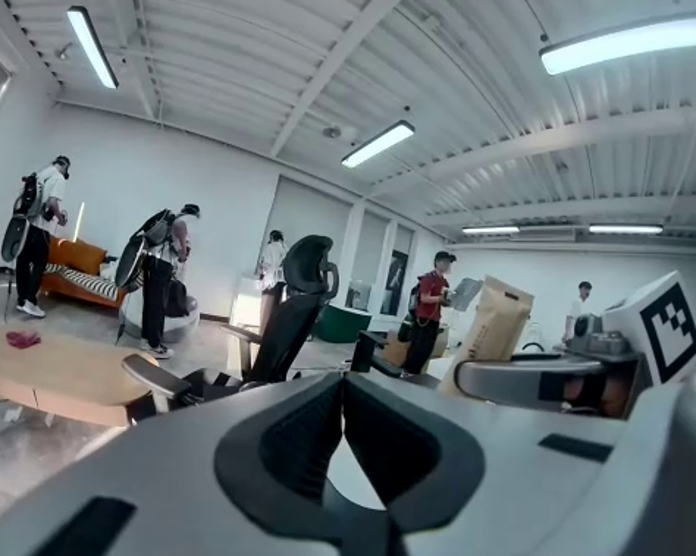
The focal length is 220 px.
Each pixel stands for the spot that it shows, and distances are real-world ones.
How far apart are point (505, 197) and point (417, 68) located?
271.2 cm

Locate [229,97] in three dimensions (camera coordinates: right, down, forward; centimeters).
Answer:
(-140.6, -214.2, 197.0)

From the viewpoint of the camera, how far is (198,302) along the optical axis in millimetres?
2920

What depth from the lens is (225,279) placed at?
3.098m

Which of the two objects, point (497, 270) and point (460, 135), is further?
point (497, 270)

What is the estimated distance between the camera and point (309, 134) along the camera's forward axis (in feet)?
8.643

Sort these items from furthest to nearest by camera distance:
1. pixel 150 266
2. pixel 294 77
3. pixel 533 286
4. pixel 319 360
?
pixel 533 286 > pixel 319 360 > pixel 294 77 > pixel 150 266

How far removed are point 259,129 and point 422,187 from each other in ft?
8.899

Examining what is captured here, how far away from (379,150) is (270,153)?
1.824 meters

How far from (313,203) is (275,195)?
2.309 ft

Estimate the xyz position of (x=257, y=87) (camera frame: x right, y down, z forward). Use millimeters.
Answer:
(-972, -2056, 1812)

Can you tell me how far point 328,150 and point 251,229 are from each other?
168.5cm

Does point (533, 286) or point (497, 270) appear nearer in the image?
point (533, 286)

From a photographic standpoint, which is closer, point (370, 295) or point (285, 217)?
point (285, 217)

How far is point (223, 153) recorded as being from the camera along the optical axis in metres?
2.818

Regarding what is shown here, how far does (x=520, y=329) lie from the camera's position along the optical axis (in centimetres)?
15.0

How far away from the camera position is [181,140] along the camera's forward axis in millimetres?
2451

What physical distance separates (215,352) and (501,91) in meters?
3.736

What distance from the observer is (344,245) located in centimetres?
422.5

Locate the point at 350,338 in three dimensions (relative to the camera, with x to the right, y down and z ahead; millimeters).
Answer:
(39, 1045, 3773)

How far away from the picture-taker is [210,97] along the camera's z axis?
1956 mm

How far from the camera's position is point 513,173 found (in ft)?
7.998

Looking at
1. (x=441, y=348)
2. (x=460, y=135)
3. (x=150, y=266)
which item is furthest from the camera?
(x=441, y=348)
